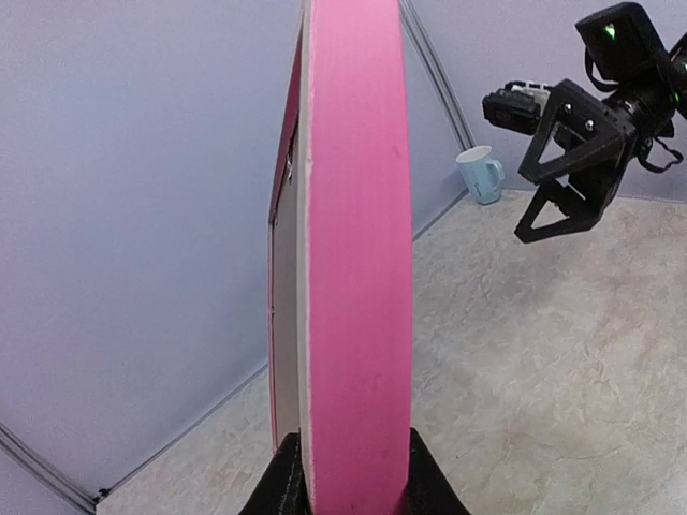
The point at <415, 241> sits 805mm from the camera.
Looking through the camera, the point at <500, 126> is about 324mm away.
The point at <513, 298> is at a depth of 518mm.
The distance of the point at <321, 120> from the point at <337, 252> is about 22mm.
